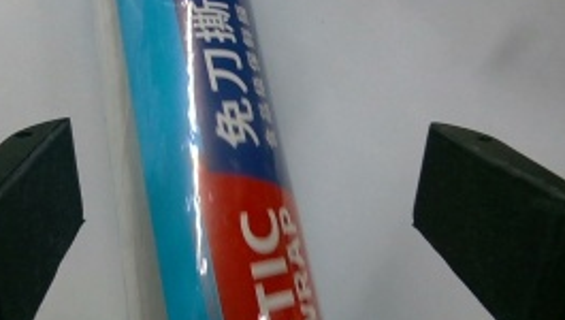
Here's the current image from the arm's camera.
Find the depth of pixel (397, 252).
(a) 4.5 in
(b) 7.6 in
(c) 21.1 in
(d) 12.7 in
b
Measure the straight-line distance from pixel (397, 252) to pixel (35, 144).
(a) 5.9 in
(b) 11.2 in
a
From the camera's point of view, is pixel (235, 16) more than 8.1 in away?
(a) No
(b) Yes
a
